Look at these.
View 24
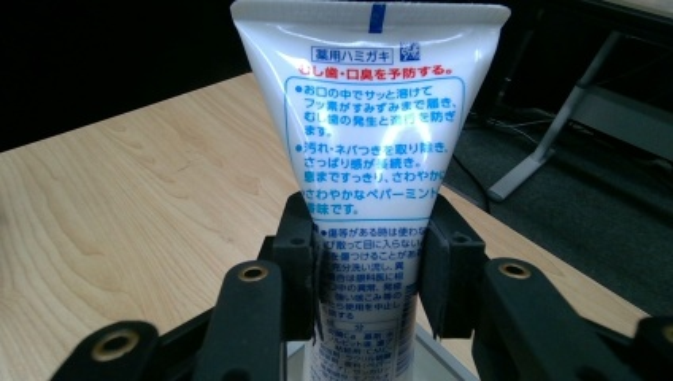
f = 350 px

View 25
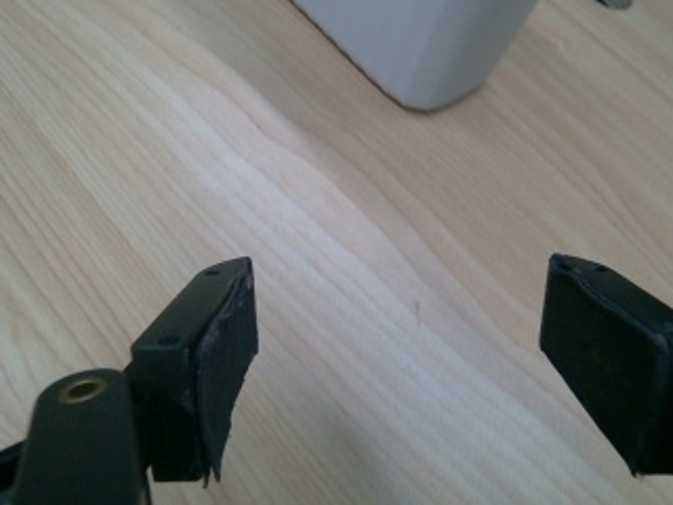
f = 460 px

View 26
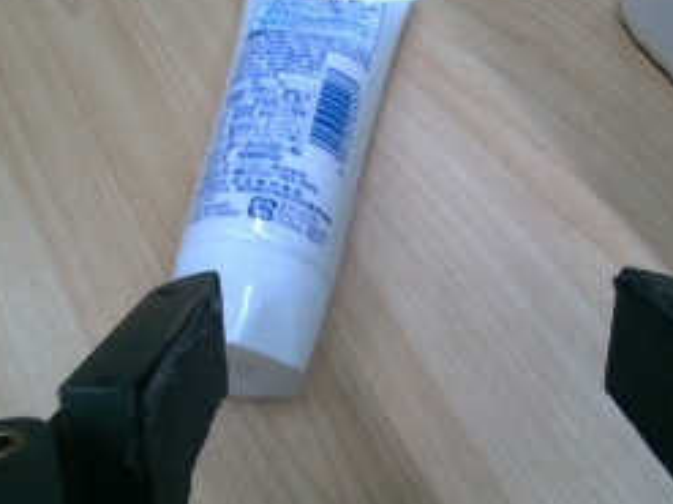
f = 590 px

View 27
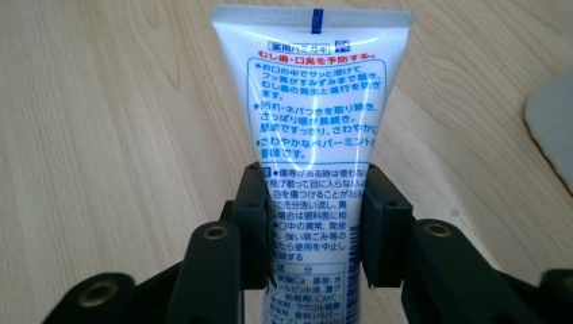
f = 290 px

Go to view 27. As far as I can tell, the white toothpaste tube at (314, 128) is 78 millimeters from the camera.
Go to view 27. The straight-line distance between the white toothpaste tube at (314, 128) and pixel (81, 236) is 147 millimeters.
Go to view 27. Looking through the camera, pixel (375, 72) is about 76 millimeters away.
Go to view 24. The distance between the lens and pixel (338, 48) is 72 millimeters.
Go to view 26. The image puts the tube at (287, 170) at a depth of 148 millimeters.
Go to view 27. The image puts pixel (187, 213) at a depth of 157 millimeters.
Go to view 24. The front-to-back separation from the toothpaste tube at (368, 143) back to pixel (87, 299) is 218 millimeters.
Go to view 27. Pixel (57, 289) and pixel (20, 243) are 33 millimeters apart.
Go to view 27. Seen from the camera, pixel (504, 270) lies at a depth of 145 millimeters.
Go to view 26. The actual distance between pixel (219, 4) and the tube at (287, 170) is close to 109 millimeters.
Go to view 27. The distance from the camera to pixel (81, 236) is 155 millimeters.
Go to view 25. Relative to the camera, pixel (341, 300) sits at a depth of 170 millimeters.
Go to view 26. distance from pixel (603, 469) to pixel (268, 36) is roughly 155 millimeters
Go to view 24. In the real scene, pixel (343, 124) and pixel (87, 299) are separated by 324 millimeters, point to point.
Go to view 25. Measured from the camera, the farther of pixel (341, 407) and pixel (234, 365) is pixel (341, 407).
